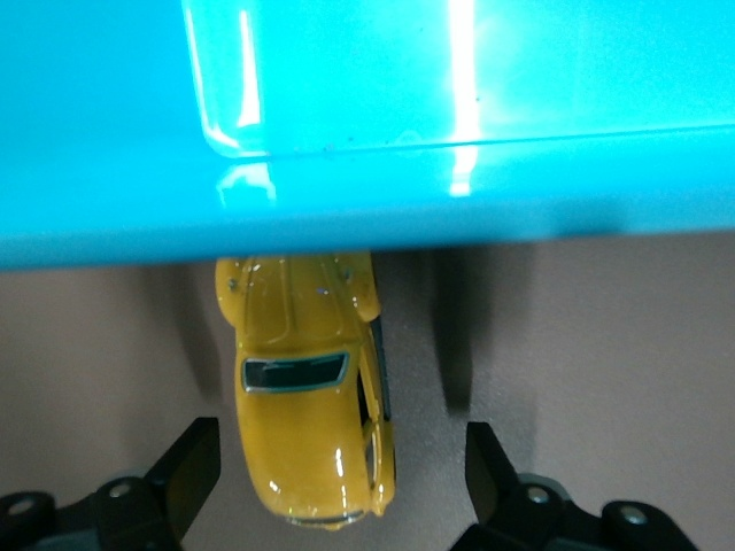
claw tip to the yellow beetle car distance - 51 millimetres
